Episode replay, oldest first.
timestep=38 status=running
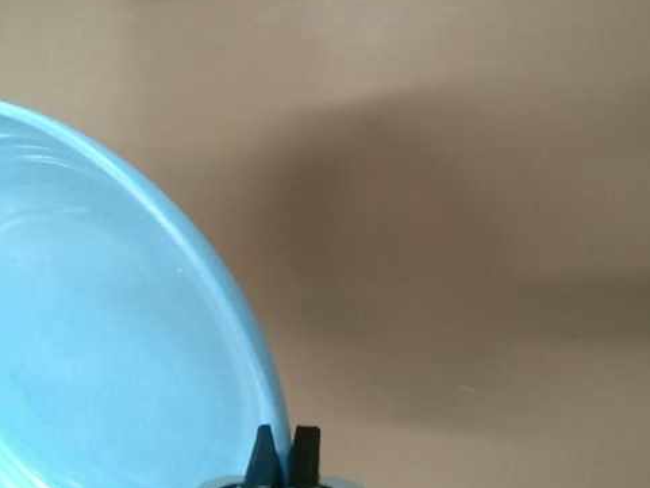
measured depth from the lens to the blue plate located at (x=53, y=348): 20.5 cm
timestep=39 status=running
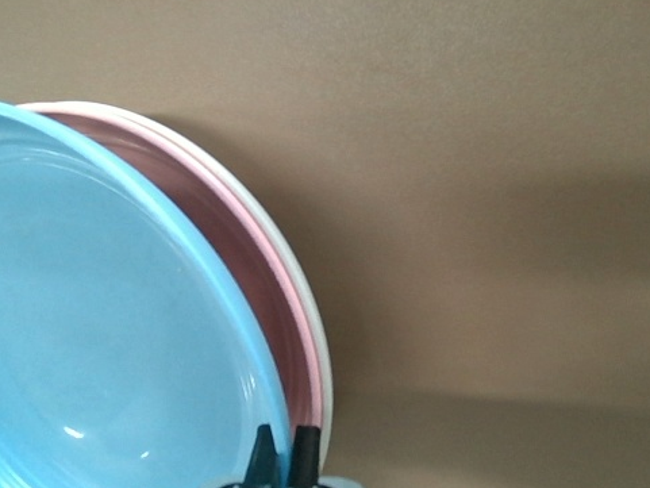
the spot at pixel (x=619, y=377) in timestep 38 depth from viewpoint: 27.1 cm
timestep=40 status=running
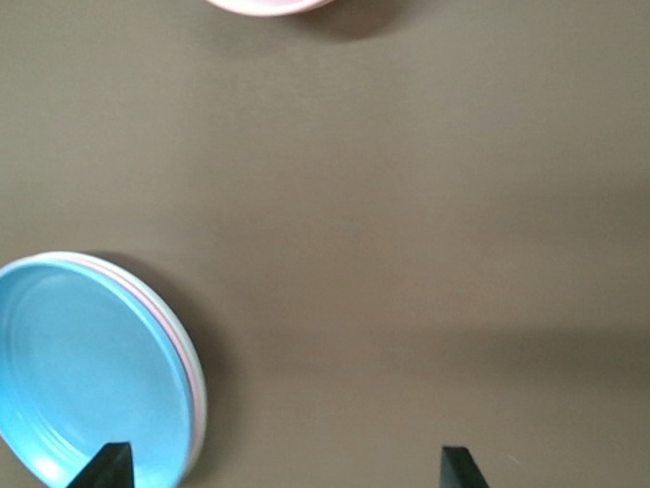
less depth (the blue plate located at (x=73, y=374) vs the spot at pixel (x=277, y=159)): the spot at pixel (x=277, y=159)
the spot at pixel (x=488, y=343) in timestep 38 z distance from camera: 29.5 cm
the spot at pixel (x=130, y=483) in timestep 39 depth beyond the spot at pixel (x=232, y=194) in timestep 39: 4.0 cm
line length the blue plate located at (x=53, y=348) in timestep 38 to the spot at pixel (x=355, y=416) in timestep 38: 21.3 cm
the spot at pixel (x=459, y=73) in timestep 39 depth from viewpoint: 16.0 cm
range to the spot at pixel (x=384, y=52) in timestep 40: 28.4 cm
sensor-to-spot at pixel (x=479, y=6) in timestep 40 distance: 26.4 cm
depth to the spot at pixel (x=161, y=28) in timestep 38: 31.1 cm
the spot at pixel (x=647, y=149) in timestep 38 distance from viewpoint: 23.1 cm
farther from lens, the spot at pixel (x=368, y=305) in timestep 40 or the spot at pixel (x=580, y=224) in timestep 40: the spot at pixel (x=368, y=305) in timestep 40
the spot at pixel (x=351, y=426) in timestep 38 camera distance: 35.9 cm
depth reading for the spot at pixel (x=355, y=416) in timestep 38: 35.5 cm
